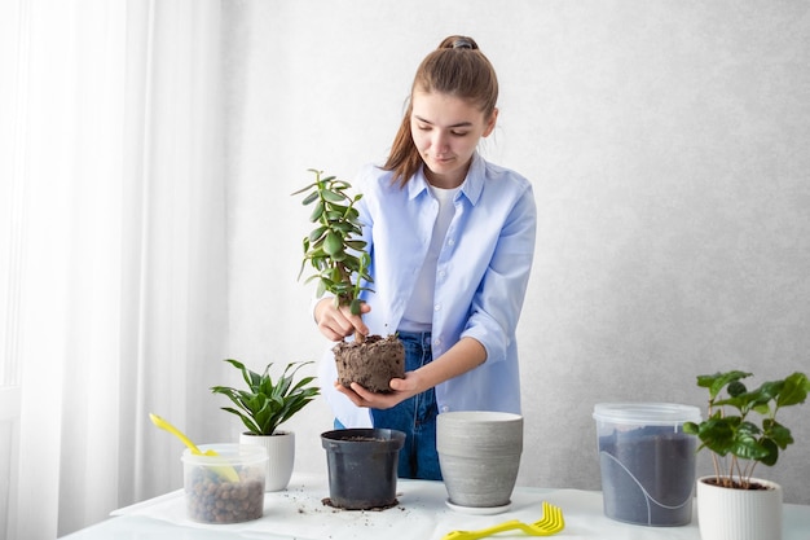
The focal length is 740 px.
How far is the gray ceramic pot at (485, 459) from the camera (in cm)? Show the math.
Edges: (478, 411), (478, 508)
Physical size ≈ 16.9 cm
Size in pixels = 508 − 411 = 97 px
Depth = focal length × physical size / size in pixels = 740 × 16.9 / 97 = 128.9 cm
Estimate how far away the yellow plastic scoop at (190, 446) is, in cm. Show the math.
Edges: (150, 413), (239, 481)
Physical size ≈ 18.7 cm
Size in pixels = √((239 − 150)² + (481 − 413)²) = 112 px
Depth = focal length × physical size / size in pixels = 740 × 18.7 / 112 = 123.6 cm
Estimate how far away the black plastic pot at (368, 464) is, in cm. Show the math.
Edges: (320, 437), (405, 437)
Physical size ≈ 14.9 cm
Size in pixels = 405 − 320 = 85 px
Depth = focal length × physical size / size in pixels = 740 × 14.9 / 85 = 129.7 cm
